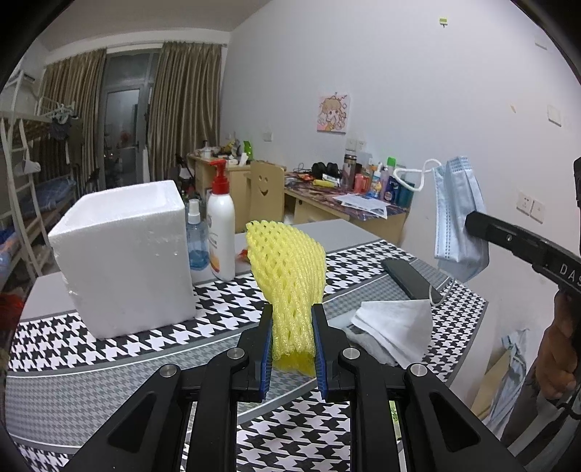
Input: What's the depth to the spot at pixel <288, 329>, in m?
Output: about 0.103 metres
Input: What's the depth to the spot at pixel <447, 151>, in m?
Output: about 0.883 metres
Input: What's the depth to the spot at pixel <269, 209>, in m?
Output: about 1.250 metres
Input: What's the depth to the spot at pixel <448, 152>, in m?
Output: about 0.880 metres
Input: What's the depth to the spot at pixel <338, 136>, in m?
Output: about 1.447 metres
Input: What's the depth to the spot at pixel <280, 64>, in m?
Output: about 1.699 metres
